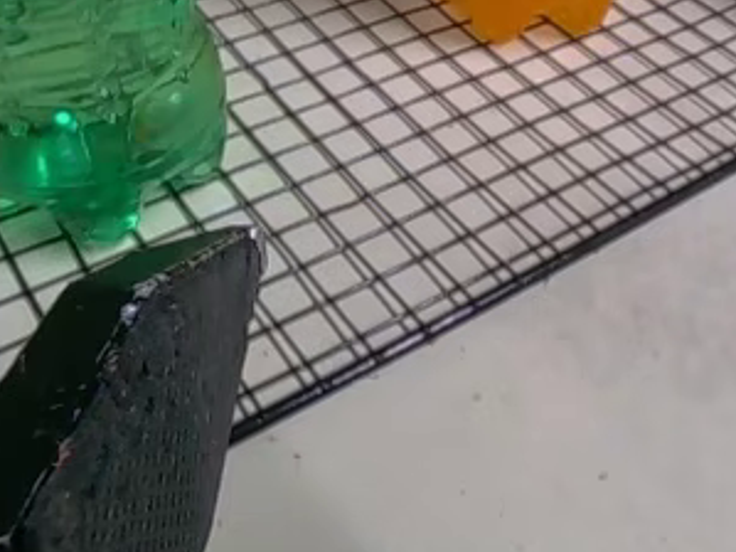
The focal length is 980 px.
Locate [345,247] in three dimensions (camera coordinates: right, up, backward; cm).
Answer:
(-0.5, 0.7, -22.4)

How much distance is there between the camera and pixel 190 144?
0.22 meters

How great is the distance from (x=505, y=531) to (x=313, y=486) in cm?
3.5

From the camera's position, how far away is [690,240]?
0.731 feet

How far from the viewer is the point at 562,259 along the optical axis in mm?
219

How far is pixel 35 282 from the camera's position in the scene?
21.9 centimetres

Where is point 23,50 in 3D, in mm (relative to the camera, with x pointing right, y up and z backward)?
(-63, 42, -186)

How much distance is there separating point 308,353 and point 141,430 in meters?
0.13

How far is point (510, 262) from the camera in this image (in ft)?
0.72

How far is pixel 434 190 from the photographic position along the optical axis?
0.774ft

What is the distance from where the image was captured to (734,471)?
18.2 cm

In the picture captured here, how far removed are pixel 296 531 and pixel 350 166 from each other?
0.10m

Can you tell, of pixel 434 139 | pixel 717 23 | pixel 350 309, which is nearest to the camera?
pixel 350 309

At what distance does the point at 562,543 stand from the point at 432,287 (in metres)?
0.06

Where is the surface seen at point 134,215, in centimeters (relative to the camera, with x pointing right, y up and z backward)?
(-5.1, 1.4, -22.3)

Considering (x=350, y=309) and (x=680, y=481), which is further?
(x=350, y=309)

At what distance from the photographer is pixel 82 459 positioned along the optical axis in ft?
0.22

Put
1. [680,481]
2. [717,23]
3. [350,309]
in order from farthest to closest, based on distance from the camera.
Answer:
[717,23]
[350,309]
[680,481]

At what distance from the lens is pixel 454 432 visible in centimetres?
19.0

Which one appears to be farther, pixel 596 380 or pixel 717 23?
pixel 717 23

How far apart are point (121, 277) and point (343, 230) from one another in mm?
147

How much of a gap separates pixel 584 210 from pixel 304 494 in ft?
0.32

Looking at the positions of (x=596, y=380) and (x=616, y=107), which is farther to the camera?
(x=616, y=107)
